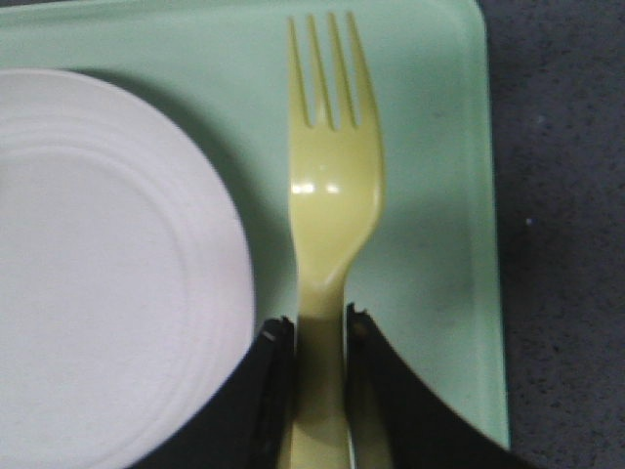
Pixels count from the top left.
(1) Find the depth of the slim pale-yellow plastic fork @ (331, 234). In inches, please.
Solution: I'd estimate 4.5 in.
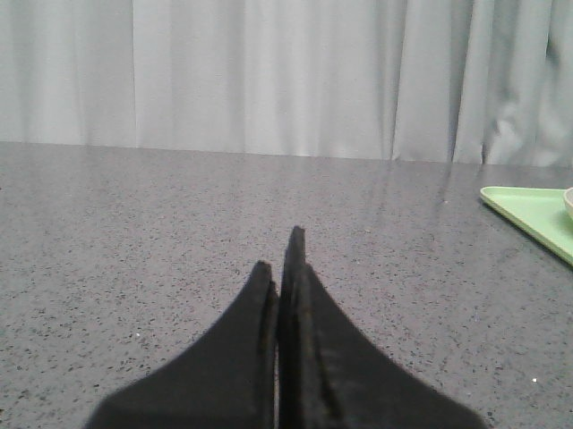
(2) Find the depth of the tray @ (528, 209). In inches, please.
Solution: I'd estimate 21.3 in.
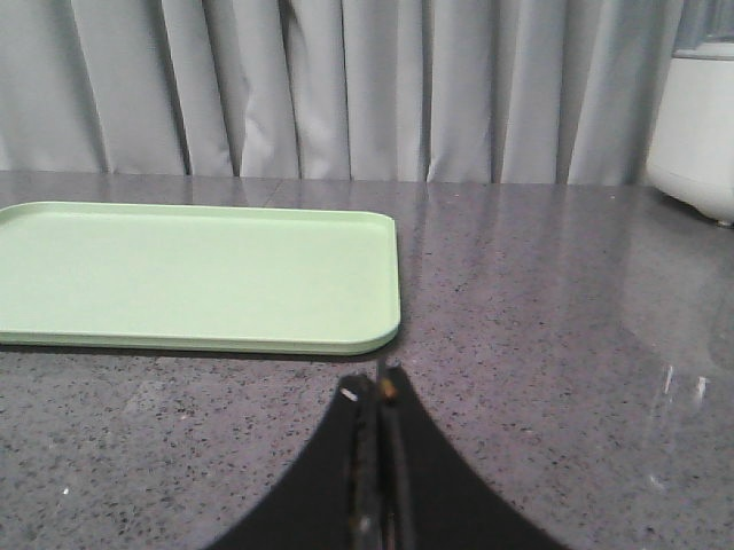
(3) Find the depth of the white appliance @ (697, 127). In inches, please.
Solution: I'd estimate 22.4 in.
